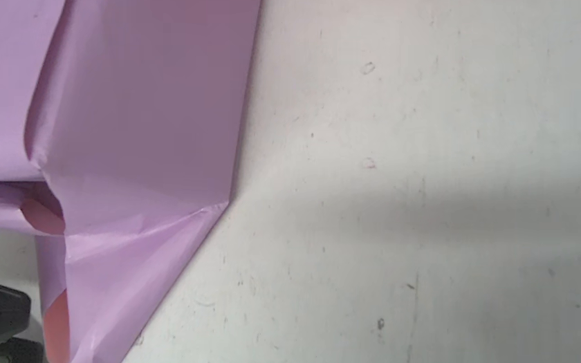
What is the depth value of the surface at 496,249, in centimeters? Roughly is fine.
14 centimeters.
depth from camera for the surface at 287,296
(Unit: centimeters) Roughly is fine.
16 centimeters.
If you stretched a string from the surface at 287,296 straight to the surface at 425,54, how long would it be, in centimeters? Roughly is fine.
8 centimeters.
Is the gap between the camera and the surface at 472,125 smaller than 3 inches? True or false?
False.
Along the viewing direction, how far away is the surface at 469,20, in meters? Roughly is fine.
0.16 meters.
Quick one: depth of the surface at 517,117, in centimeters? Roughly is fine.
15 centimeters.
